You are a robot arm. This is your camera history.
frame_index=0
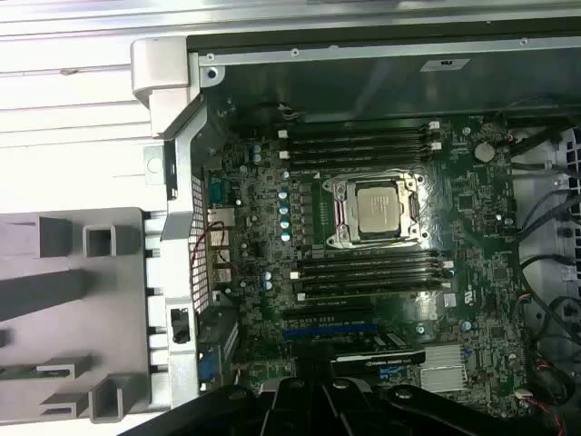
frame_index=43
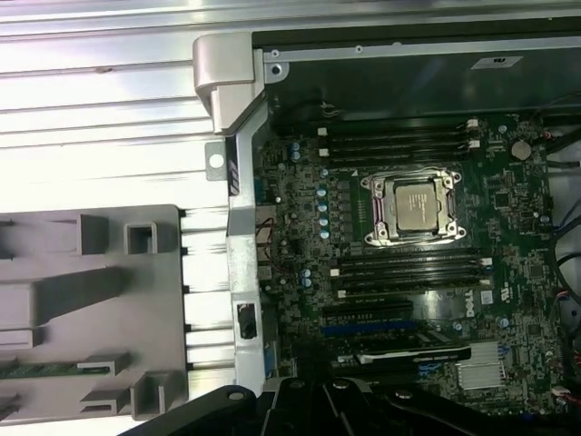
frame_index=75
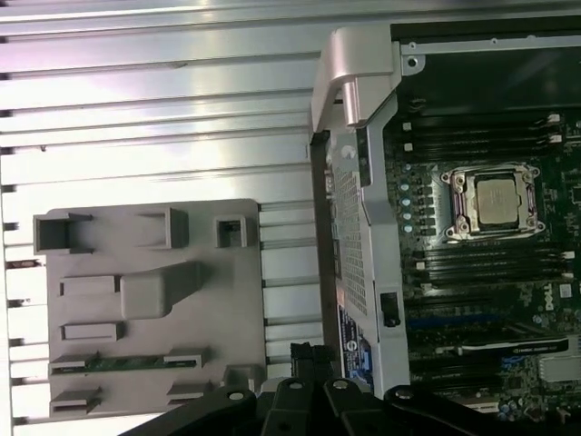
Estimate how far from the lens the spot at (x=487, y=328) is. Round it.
Its depth is about 32 cm.
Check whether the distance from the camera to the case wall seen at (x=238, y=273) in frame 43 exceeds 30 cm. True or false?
False
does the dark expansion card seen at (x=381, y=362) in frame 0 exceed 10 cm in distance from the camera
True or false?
True
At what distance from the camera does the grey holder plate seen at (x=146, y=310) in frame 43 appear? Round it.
It's about 36 cm away.
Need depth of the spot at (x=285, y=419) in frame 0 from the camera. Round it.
Close to 10 cm.
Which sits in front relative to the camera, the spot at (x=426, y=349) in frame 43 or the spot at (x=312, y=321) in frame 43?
The nearer one is the spot at (x=426, y=349) in frame 43.
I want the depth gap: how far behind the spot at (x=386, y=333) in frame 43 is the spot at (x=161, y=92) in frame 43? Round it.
The spot at (x=161, y=92) in frame 43 sits 5 cm further back.
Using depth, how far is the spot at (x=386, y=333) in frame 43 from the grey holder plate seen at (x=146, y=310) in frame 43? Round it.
Best guess: 24 cm.
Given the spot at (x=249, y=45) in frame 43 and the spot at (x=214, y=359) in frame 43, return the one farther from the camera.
The spot at (x=214, y=359) in frame 43, it's more distant.
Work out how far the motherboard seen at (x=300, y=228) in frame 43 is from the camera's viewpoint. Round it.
It's roughly 36 cm from the lens.
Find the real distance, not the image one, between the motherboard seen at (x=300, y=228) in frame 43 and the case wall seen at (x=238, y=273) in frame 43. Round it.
Roughly 16 cm in a straight line.
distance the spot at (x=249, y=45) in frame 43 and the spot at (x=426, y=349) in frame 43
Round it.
Around 26 cm.
